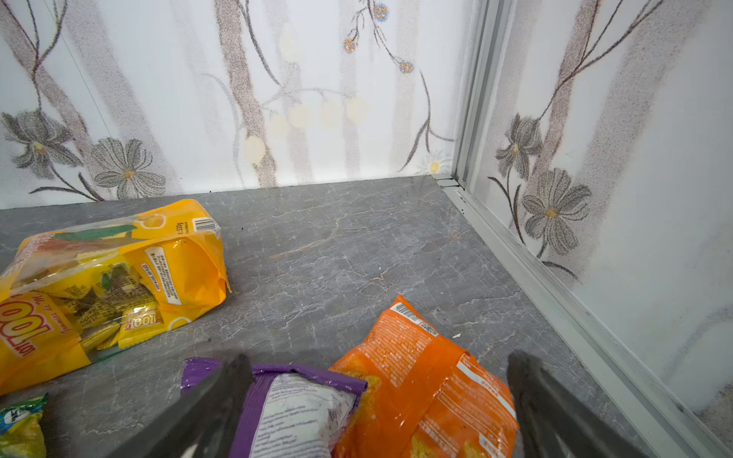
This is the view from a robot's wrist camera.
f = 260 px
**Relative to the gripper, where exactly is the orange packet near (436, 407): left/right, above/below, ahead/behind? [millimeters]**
Right by 40 mm, then down by 89 mm, then forward by 36 mm.

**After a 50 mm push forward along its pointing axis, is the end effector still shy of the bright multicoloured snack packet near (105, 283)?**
Yes.

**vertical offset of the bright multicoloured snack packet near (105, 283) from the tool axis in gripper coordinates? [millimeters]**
Down by 36 mm.

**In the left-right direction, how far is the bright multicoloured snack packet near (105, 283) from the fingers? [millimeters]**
Left by 196 mm.

